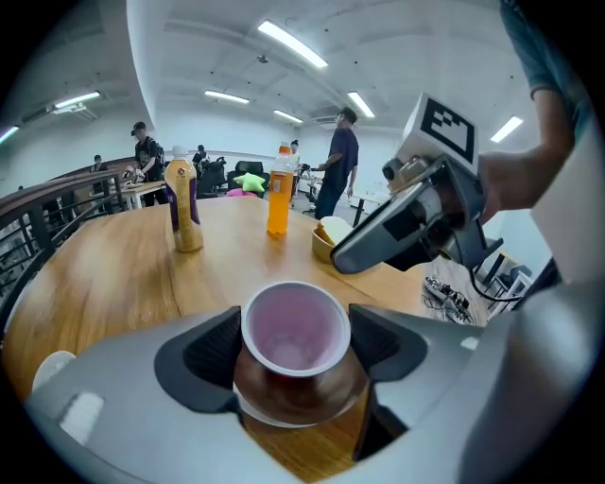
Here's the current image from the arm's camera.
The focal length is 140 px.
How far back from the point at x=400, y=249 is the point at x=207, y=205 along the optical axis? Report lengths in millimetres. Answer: 520 mm
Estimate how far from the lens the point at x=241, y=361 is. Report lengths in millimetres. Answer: 113 mm
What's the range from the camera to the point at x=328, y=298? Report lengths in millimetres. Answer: 96 mm
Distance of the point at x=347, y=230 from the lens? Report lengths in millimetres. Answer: 381 mm
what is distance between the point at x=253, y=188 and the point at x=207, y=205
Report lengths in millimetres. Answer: 951 mm
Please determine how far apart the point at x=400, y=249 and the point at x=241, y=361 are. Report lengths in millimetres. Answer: 183 mm
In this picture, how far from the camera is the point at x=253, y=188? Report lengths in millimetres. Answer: 1481 mm
